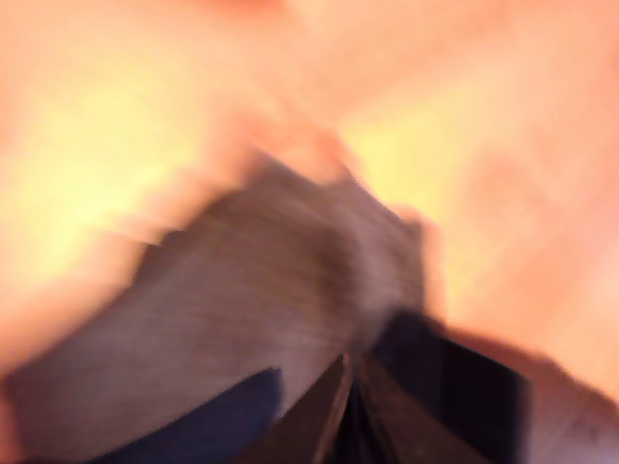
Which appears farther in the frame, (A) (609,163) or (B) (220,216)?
(A) (609,163)

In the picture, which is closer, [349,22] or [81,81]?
[81,81]

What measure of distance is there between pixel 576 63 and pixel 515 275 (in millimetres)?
150

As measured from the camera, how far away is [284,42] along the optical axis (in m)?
0.232

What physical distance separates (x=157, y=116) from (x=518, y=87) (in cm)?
20.3

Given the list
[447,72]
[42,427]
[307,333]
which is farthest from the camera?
[447,72]

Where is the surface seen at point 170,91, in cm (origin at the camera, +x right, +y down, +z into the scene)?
(-5.1, -5.2, 20.4)

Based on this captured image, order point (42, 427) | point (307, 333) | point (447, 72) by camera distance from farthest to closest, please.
point (447, 72) > point (307, 333) > point (42, 427)

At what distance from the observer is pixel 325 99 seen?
23.7 cm

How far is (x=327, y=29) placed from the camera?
0.798 ft

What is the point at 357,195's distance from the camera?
0.234 meters

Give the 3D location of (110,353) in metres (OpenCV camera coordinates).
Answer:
(-0.065, 0.040, 0.177)

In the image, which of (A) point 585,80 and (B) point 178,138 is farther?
(A) point 585,80

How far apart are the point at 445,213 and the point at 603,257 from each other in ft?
0.404

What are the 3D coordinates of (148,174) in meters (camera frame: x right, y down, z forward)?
(-0.058, -0.021, 0.195)

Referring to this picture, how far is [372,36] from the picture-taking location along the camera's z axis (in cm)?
25.5

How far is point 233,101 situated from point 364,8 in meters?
0.087

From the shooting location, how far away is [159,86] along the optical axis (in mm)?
203

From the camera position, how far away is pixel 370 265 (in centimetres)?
22.9

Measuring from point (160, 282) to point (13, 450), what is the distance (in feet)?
0.216

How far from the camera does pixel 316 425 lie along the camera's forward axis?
0.092m

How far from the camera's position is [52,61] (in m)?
0.187

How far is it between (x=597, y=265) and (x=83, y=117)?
0.279 metres
